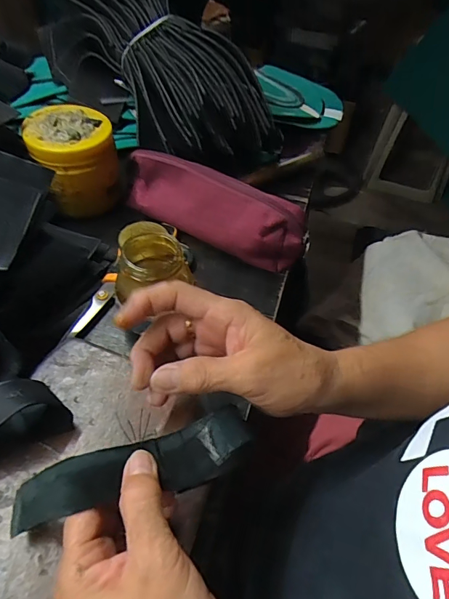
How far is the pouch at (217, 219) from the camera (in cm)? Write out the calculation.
Endpoints: (134, 176), (304, 247)
Actual span ≈ 20.4 cm
Apparent span = √((304 − 134)² + (247 − 176)²) = 184 px
Focal length ≈ 410 px
Depth = focal length × actual span ÷ apparent span = 410 × 20.4 ÷ 184 = 45.5 cm
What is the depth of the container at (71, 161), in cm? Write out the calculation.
Endpoints: (71, 104), (71, 217)
Actual span ≈ 12.9 cm
Apparent span = 217 − 104 = 113 px
Depth = focal length × actual span ÷ apparent span = 410 × 12.9 ÷ 113 = 46.8 cm
